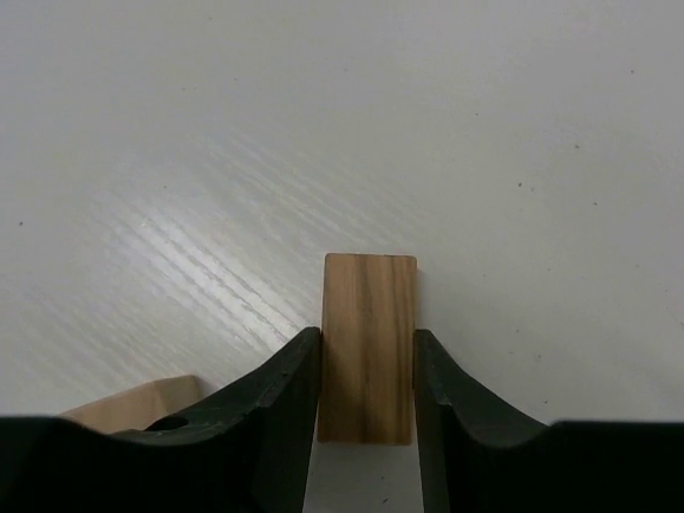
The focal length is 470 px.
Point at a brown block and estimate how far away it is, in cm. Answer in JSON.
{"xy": [370, 290], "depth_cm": 14.7}
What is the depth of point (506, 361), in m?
0.159
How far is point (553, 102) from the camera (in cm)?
17.4
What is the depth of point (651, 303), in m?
0.166
